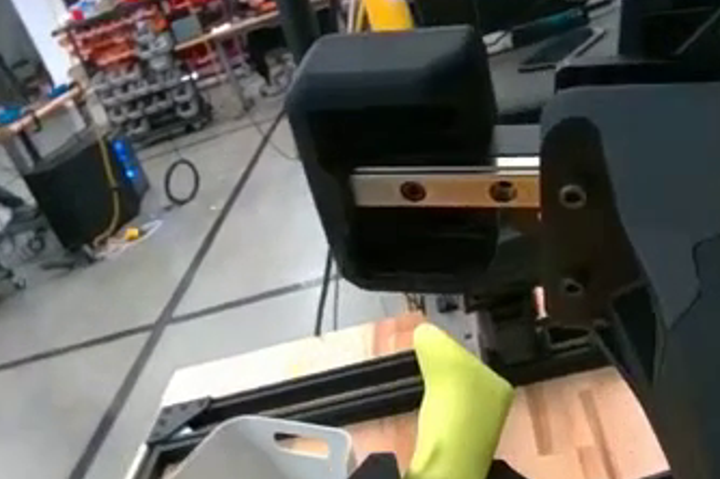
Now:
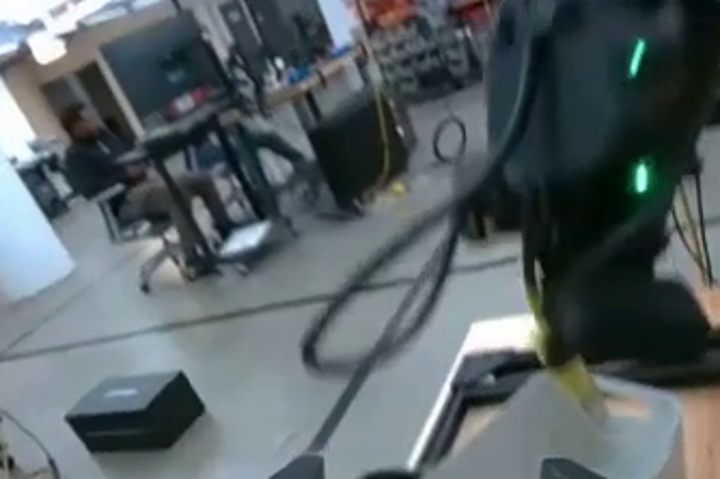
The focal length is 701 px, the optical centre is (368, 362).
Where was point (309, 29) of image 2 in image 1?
[22, 68]
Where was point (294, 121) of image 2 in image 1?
[7, 165]
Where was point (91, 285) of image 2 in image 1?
out of view
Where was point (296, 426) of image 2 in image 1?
out of view
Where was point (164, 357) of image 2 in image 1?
out of view
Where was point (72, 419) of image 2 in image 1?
out of view
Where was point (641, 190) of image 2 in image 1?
moved
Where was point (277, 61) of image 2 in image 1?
out of view
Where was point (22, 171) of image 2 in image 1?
out of view
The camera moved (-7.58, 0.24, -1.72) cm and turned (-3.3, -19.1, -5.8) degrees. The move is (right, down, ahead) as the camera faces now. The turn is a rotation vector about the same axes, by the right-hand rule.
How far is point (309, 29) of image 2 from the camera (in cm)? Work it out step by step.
Match in image 1: (22, 68)
Lens distortion: small
Corrected for the turn = (22, 68) rotated by (3.3, 19.1, 5.8) degrees = (305, 29)
Parallax in x = 305 - 309 = -4 px, too small to triangulate
Depth ≈ 504.3 cm
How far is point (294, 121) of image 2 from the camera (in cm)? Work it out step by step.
Match in image 1: (7, 165)
Lens distortion: small
Corrected for the turn = (7, 165) rotated by (3.3, 19.1, 5.8) degrees = (285, 121)
Parallax in x = 285 - 294 = -9 px, too small to triangulate
Depth ≈ 472.6 cm
